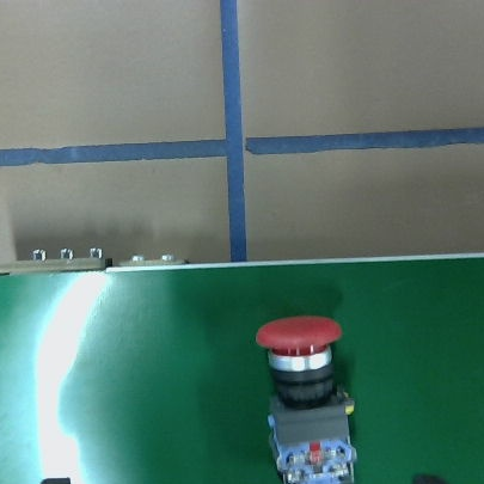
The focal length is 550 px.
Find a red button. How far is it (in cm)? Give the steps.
Pixel: (294, 335)
Opposite edges: (257, 335), (341, 335)
Size in the image = 341 - 257 = 84 px
True size ≈ 4.0 cm
Depth = focal length × true size / size in the image = 550 × 4.0 / 84 = 26.2 cm
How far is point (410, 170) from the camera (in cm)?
33.8
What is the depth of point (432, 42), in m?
0.331
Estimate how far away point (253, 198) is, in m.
0.340
